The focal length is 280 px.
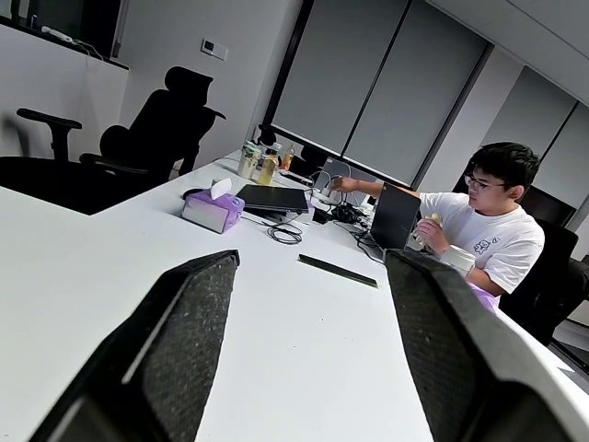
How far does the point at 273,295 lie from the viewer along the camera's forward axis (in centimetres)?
47.0

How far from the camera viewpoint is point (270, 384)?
0.999 ft

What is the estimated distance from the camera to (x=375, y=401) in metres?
0.346

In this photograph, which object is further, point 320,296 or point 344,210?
point 344,210

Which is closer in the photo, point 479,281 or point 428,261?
point 428,261

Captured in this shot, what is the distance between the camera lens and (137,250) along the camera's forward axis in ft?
1.401

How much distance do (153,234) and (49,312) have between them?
231 millimetres

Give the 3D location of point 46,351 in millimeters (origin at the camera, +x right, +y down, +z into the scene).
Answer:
(-221, 96, 238)

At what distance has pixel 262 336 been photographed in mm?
367

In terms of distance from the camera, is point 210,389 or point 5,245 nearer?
point 210,389

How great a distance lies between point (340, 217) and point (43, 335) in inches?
40.51

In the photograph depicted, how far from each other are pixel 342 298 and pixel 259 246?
21.7cm

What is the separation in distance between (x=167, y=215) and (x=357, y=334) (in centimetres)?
44.4

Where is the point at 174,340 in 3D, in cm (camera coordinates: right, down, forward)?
(-2.8, 2.2, 6.0)

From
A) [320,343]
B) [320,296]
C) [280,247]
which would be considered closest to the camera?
[320,343]

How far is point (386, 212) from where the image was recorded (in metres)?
1.060

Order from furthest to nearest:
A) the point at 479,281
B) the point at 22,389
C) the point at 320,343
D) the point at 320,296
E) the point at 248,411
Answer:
the point at 479,281 > the point at 320,296 > the point at 320,343 > the point at 248,411 > the point at 22,389

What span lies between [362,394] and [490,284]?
82.8cm

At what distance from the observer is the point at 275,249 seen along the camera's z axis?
25.51 inches

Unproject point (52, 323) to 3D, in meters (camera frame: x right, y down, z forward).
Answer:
(-0.238, 0.080, 0.264)

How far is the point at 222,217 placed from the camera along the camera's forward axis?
0.588 meters

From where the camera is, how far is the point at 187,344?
65 millimetres

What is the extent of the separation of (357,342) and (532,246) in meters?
0.843
